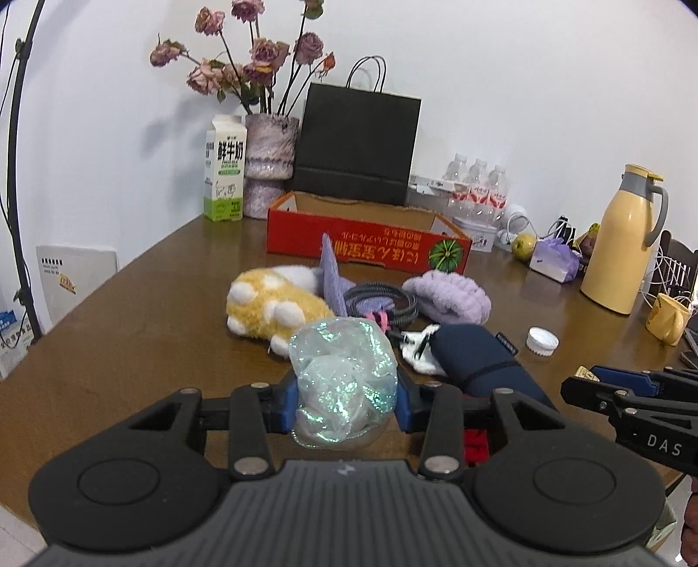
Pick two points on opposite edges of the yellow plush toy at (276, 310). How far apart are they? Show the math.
True size ≈ 5.4 cm
Endpoints: (259, 338), (292, 284)
Size in pixels = sqrt((292 - 259)^2 + (338 - 284)^2) = 63 px
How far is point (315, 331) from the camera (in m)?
0.146
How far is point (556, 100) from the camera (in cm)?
70.5
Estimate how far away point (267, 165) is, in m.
0.653
